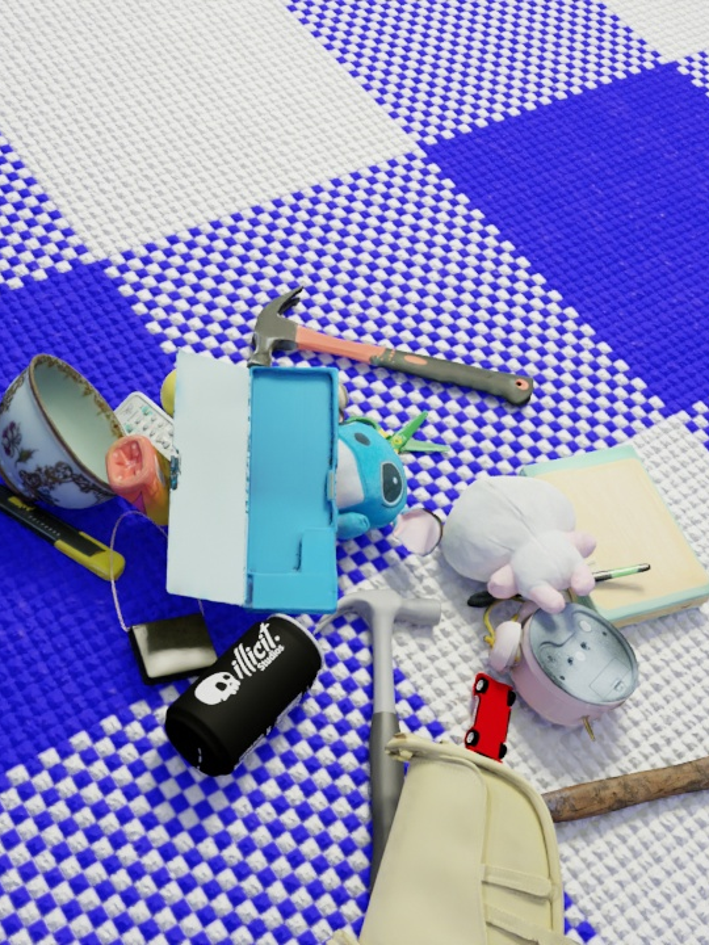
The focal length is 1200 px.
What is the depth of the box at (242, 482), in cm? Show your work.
Opposite edges: (253, 366), (253, 610)
Real size ≈ 23.4 cm
Apparent size = 610 − 366 = 244 px
Depth = focal length × real size / apparent size = 1200 × 23.4 / 244 = 115.1 cm
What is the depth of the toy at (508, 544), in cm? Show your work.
Opposite edges: (439, 544), (595, 544)
Real size ≈ 15.6 cm
Apparent size = 595 − 439 = 156 px
Depth = focal length × real size / apparent size = 1200 × 15.6 / 156 = 120.0 cm
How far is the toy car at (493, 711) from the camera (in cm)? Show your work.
Opposite edges: (495, 679), (482, 755)
Real size ≈ 7.4 cm
Apparent size = √((495 − 482)² + (755 − 679)²) = 77 px
Depth = focal length × real size / apparent size = 1200 × 7.4 / 77 = 115.3 cm
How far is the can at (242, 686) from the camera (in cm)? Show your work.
Opposite edges: (308, 631), (182, 758)
Real size ≈ 16.2 cm
Apparent size = √((308 − 182)² + (758 − 631)²) = 179 px
Depth = focal length × real size / apparent size = 1200 × 16.2 / 179 = 108.6 cm
